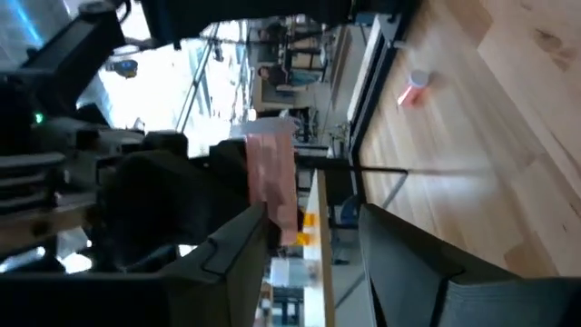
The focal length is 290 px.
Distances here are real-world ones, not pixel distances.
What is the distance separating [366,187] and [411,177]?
233 mm

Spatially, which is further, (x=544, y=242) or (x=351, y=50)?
(x=351, y=50)

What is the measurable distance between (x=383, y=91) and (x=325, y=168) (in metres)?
0.240

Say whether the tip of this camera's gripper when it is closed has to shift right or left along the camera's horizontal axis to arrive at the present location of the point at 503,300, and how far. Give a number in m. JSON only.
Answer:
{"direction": "right", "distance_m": 0.022}

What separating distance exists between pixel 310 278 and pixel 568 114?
0.330 m

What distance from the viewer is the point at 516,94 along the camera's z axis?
9.99 inches

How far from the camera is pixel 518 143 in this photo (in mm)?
250

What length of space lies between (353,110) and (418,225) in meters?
0.405

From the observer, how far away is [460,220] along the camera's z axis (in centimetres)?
32.5

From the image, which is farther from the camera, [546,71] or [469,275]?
[546,71]

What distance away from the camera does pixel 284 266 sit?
0.407 m

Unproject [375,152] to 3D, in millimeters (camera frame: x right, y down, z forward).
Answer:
(176, -30, 626)

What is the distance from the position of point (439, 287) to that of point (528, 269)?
245mm

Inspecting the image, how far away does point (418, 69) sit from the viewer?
1.370 feet

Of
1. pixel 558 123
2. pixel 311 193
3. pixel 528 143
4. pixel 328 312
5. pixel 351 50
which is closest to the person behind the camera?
pixel 558 123

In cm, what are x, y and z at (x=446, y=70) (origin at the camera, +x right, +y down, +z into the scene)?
(19.3, -12.0, 36.7)

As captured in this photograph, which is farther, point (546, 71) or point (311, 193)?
point (311, 193)

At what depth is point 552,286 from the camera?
3.7 centimetres

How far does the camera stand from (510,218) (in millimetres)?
256

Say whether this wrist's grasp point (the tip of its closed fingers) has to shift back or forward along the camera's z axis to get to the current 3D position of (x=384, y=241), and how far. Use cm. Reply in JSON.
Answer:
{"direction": "back", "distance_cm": 2.6}

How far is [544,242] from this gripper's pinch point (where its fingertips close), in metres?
0.218

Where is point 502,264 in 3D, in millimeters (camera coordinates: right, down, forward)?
(189, 89, 262)

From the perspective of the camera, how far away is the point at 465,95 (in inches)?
12.81

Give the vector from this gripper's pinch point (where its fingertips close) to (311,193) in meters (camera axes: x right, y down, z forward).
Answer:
(0.022, 0.026, 0.382)

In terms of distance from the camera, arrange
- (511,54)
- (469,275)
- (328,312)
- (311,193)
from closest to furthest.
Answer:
(469,275) → (511,54) → (328,312) → (311,193)

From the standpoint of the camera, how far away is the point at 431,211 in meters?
0.387

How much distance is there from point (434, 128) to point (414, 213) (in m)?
0.131
